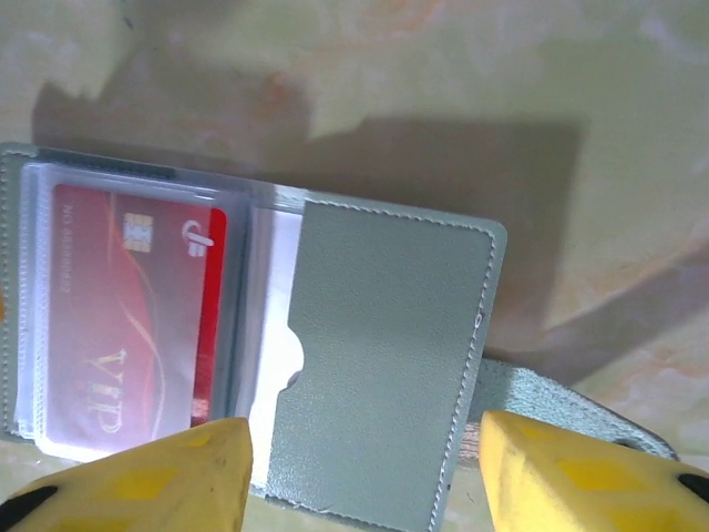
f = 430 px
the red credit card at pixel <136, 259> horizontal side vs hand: left
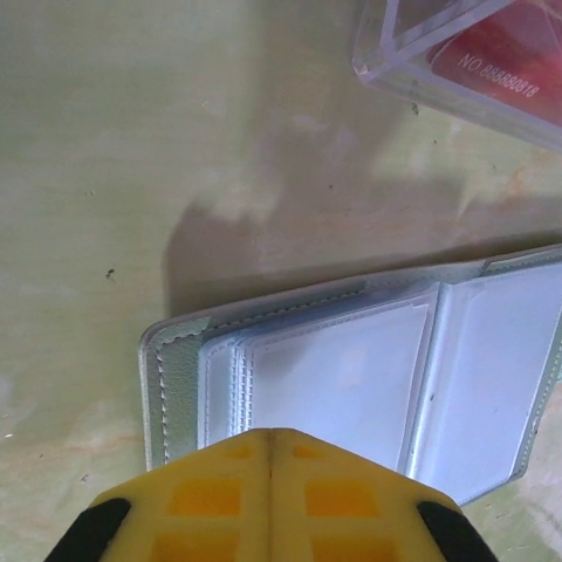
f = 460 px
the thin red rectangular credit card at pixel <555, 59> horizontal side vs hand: right
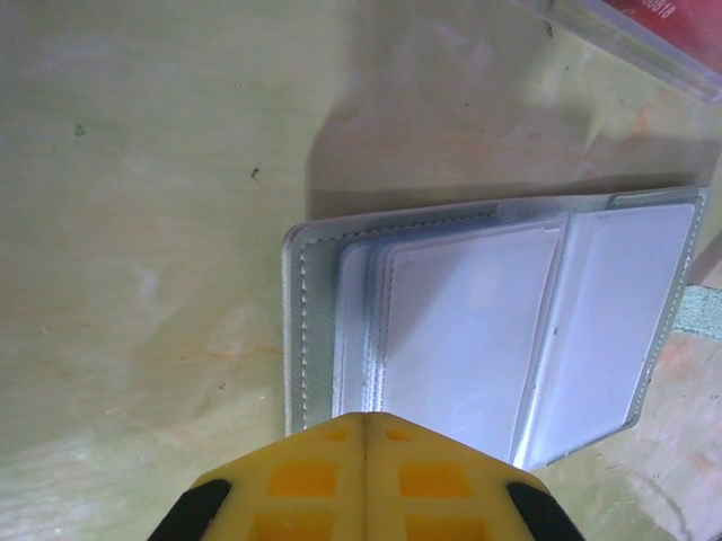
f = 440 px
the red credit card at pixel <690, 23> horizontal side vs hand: right
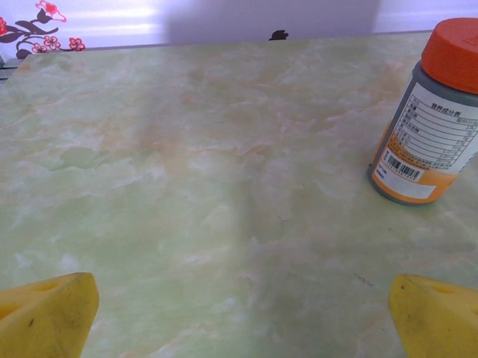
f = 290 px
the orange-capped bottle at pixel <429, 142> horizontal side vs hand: right
